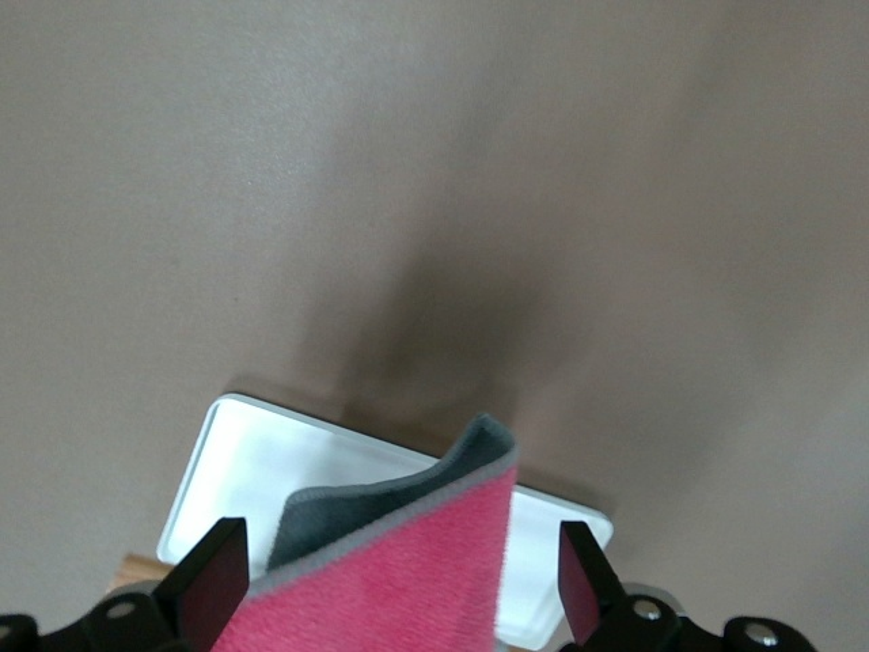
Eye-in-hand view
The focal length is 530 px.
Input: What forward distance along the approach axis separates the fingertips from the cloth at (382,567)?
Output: 0.9 centimetres
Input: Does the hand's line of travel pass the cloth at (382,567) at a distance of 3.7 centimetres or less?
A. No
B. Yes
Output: B. Yes
